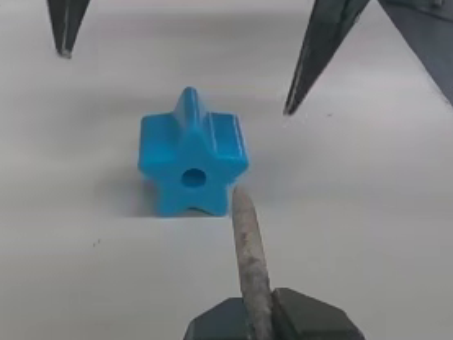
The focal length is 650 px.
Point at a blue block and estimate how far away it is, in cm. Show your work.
Position in the image: (188, 162)
Endpoints: (192, 89), (192, 211)
Size in the image = 211 - 89 = 122 px
Physical size ≈ 3.9 cm
Distance from the camera = focal length · physical size / size in the image = 650 · 3.9 / 122 = 20.8 cm
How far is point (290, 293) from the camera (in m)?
0.094
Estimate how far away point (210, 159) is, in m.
0.194
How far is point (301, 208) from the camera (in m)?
0.212
